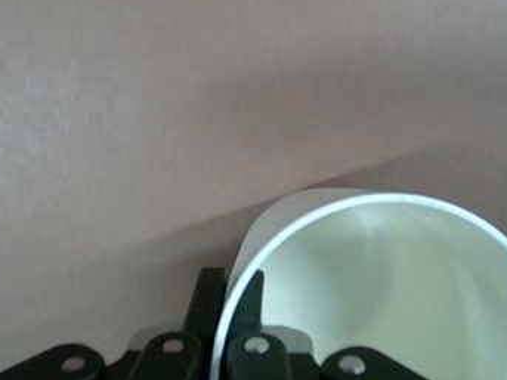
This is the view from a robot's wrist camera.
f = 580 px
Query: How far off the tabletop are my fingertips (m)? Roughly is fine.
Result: 0.04 meters
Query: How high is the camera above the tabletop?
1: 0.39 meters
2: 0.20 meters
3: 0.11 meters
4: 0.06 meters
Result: 2
